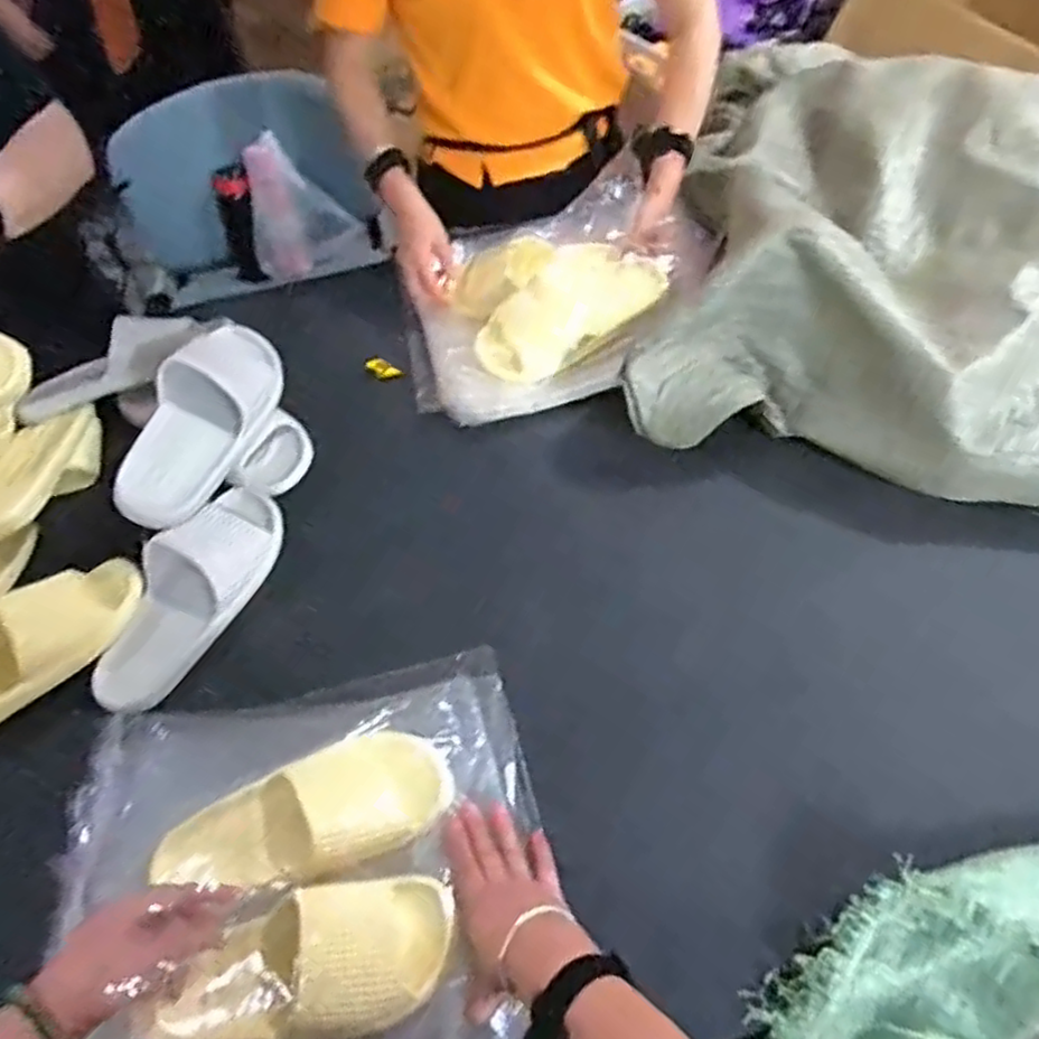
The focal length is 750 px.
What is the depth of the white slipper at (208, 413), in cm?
85.1
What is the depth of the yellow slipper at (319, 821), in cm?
65.0
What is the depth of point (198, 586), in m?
0.757
